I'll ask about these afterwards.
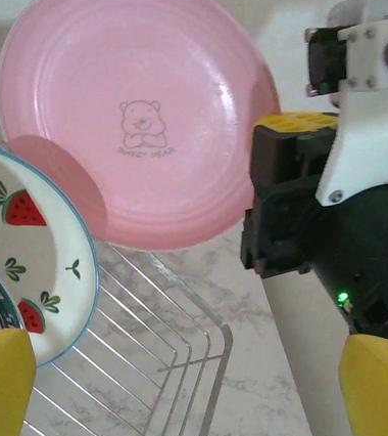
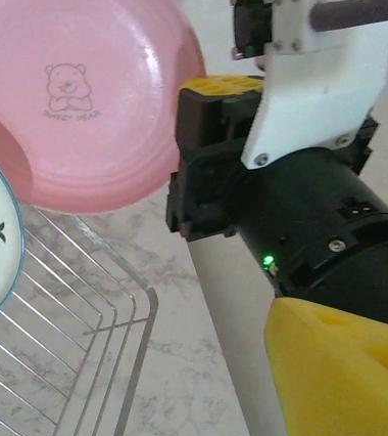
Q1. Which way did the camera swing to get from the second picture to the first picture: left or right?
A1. Left.

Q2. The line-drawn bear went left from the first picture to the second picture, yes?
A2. Yes.

